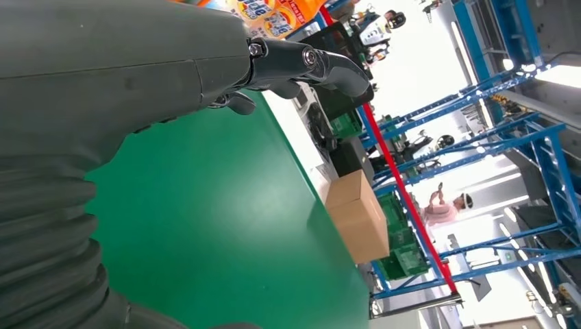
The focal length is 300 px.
Input: Depth estimate for point column 336, row 49, please.
Output: 1.80 m
